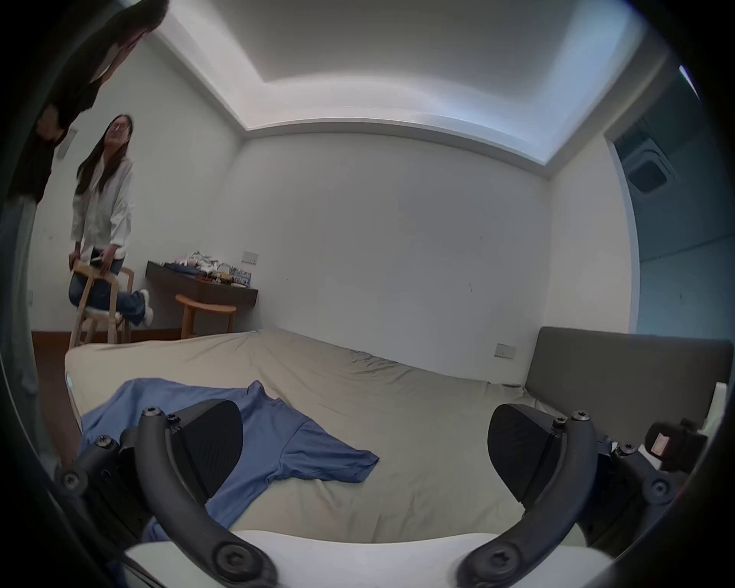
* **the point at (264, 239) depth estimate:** 5.6 feet.
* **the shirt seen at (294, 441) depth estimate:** 1.4 feet.
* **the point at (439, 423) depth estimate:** 2.3 feet.
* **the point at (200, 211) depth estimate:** 5.6 feet.
